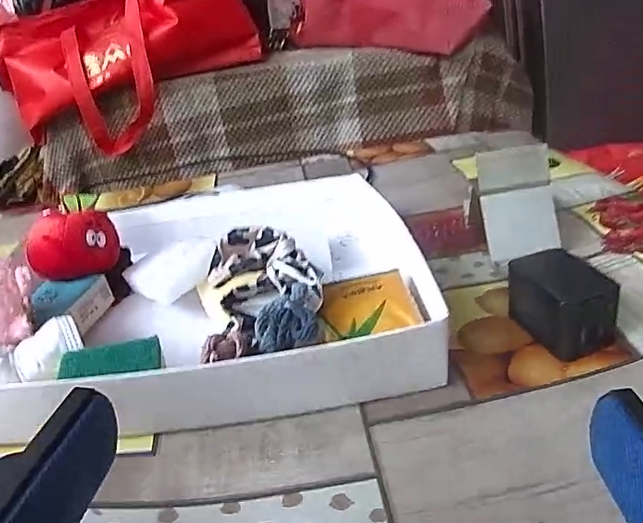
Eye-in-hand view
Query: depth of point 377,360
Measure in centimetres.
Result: It's 25.9 cm away.
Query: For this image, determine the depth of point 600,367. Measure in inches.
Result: Around 10.5 in.
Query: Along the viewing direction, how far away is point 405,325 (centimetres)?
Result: Depth: 27.8 cm.
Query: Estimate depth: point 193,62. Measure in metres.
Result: About 0.749 m.
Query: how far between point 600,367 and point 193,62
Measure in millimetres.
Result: The distance is about 671 mm.
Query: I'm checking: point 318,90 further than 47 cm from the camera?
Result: yep
